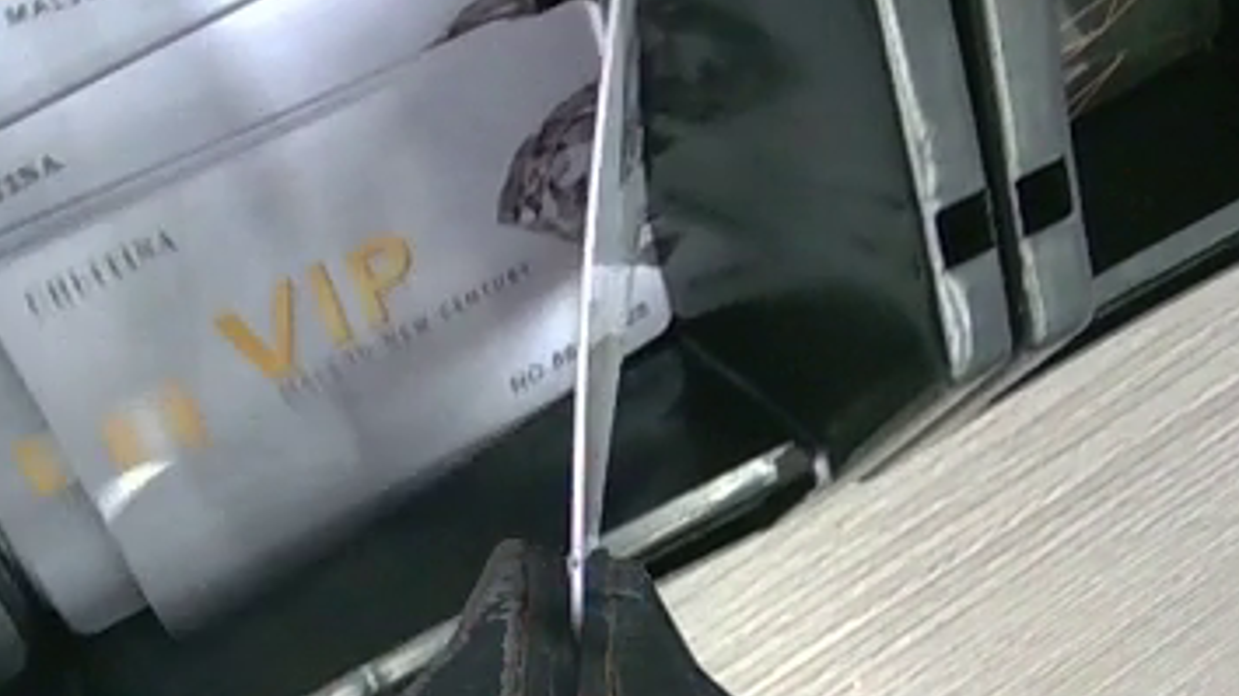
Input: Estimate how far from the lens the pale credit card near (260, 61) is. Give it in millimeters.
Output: Approx. 166 mm
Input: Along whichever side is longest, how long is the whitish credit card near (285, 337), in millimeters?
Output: Approx. 75 mm
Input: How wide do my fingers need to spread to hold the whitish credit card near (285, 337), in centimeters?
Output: Approx. 5.2 cm
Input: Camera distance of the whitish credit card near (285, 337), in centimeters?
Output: Approx. 17.8 cm
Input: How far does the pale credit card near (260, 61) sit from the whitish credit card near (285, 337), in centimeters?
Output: Approx. 3.5 cm
